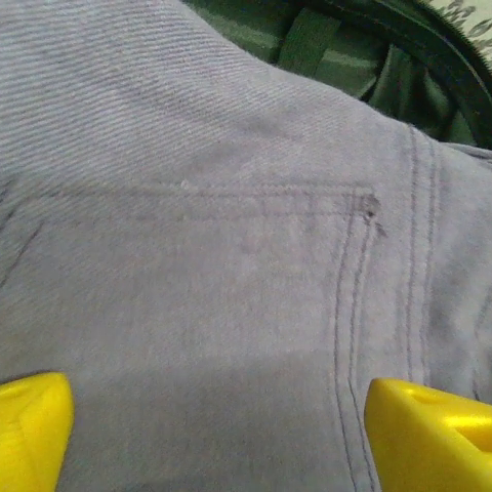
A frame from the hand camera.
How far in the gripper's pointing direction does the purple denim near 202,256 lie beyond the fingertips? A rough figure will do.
25 mm.
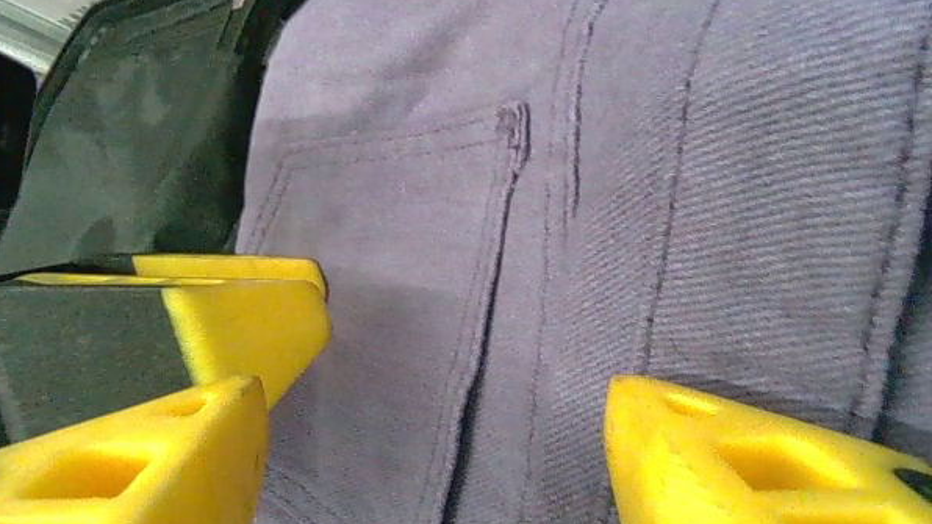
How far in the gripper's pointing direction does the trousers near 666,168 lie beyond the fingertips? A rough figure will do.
23 mm.
